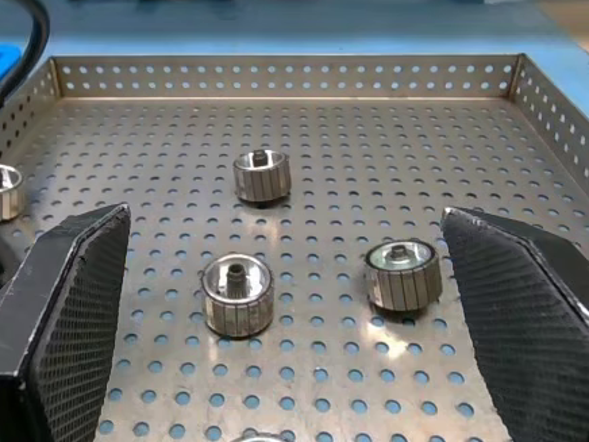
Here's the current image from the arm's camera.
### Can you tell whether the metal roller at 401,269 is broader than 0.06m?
no

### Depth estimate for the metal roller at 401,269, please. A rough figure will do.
roughly 0.25m

